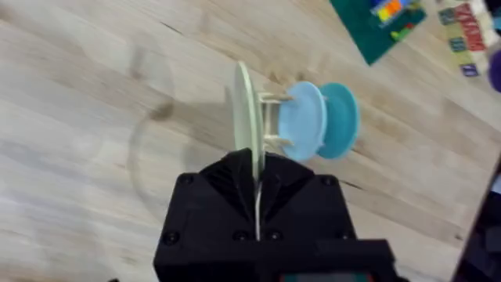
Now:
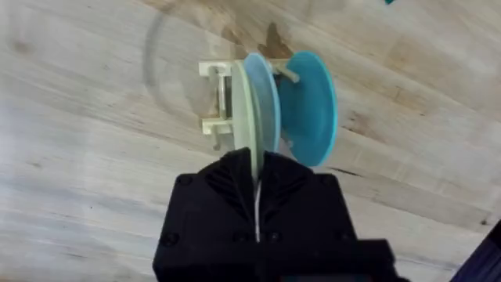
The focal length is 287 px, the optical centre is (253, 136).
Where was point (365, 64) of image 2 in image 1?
[359, 103]
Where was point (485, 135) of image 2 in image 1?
[444, 160]
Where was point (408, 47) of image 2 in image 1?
[384, 93]
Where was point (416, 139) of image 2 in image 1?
[398, 160]
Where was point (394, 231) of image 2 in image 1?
[392, 242]
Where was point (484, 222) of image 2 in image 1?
[457, 236]
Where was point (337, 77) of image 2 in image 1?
hidden
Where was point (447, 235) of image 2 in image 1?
[433, 249]
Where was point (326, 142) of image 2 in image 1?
[350, 134]
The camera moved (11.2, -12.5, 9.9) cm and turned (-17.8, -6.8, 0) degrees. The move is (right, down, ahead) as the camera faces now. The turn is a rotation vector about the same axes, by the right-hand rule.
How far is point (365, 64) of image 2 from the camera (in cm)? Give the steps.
Match in image 1: (359, 103)
Lens distortion: small
Corrected for the turn = (359, 103) rotated by (17.8, 6.8, 0) degrees = (412, 1)
Parallax in y = 1 - 64 = -63 px
Pixels from centre = 1 - 136 = -135 px
Depth = (focal length * move down - pixels from centre * move ahead) / parallax = (287 * (-12.5) - (-135) * 9.9) / (-63) = (-3587.5 - (-1336.5)) / (-63) = -2251 / (-63) = 35.7 cm
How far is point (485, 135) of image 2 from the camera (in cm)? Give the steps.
Match in image 1: (444, 160)
Lens distortion: small
Corrected for the turn = (444, 160) rotated by (17.8, 6.8, 0) degrees = (503, 67)
Parallax in y = 67 - 135 = -68 px
Pixels from centre = 67 - 136 = -69 px
Depth = (focal length * move down - pixels from centre * move ahead) / parallax = (287 * (-12.5) - (-69) * 9.9) / (-68) = (-3587.5 - (-683.1)) / (-68) = -2904.4 / (-68) = 42.7 cm
